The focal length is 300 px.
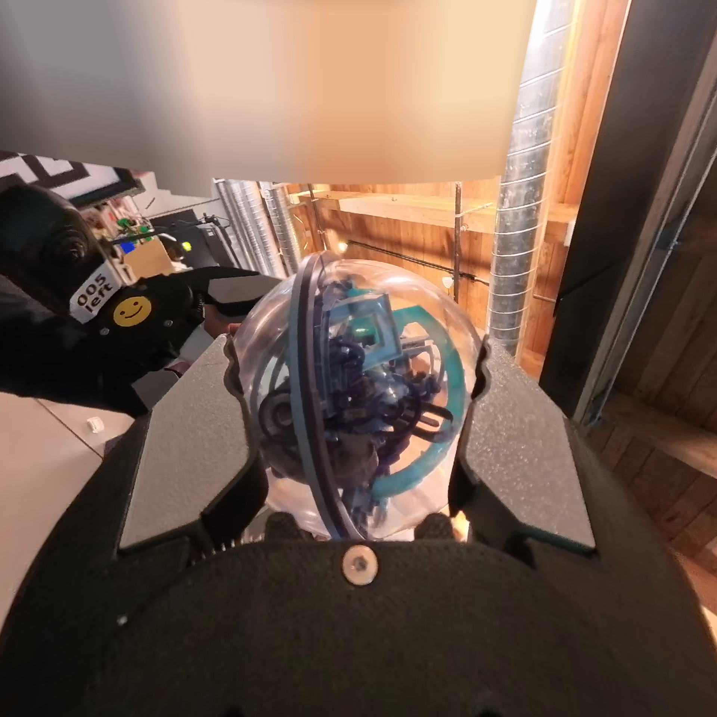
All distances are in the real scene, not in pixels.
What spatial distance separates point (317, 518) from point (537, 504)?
0.093 m

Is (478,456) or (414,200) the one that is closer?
(478,456)

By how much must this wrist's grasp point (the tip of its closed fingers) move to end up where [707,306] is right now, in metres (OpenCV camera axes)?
(1.979, -0.283, 1.551)

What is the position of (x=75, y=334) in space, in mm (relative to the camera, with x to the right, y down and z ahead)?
(-238, -21, 253)

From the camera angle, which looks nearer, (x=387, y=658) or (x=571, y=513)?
(x=387, y=658)

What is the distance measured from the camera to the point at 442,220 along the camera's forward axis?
8.353 feet

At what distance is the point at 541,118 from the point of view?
4.274 ft

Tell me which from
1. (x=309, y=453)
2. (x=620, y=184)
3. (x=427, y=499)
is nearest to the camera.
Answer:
(x=309, y=453)

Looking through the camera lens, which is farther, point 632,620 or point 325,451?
point 325,451

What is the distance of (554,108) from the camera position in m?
1.283

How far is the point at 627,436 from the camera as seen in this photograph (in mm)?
2420

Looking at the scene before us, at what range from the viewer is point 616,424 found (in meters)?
2.162

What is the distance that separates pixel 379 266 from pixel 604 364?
247.2cm

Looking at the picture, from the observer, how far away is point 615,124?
3.155 ft

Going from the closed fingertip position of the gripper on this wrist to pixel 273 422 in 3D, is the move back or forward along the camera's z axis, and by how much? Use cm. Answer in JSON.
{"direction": "back", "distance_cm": 3.1}

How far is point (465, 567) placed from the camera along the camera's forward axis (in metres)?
0.050

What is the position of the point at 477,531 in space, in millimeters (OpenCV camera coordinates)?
(28, 41, 71)

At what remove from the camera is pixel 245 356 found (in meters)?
0.132

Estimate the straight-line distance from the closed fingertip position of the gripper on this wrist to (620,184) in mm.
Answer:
1540

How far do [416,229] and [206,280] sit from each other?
3.523 metres

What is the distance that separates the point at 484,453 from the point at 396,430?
0.052m

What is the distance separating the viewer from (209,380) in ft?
0.320

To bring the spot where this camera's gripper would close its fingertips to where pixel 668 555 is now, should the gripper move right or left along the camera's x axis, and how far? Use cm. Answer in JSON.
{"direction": "right", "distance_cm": 5.7}

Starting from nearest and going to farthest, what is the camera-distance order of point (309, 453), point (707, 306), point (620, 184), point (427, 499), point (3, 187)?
point (309, 453) < point (427, 499) < point (3, 187) < point (620, 184) < point (707, 306)

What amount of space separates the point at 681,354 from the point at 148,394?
2757mm

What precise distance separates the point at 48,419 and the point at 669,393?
10.120 ft

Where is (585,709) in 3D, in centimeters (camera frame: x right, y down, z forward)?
(2.8, 4.3, 3.7)
